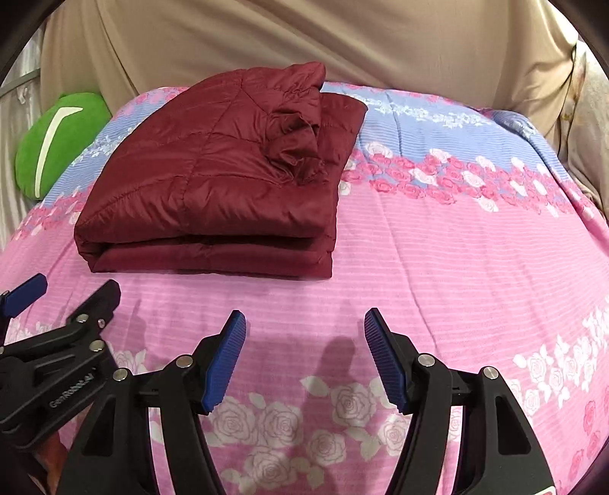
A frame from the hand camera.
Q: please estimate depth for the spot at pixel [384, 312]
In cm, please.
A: Looks like 14.8 cm.
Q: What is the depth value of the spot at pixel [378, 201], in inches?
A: About 8.8 in from the camera.
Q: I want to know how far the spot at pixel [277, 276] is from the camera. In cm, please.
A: It's about 16.6 cm away.
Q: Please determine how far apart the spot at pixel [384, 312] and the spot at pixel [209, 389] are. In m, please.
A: That's roughly 0.120 m.
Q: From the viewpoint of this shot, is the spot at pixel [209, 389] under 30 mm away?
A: No
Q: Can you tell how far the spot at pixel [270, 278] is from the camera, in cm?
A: Maybe 16.5 cm.
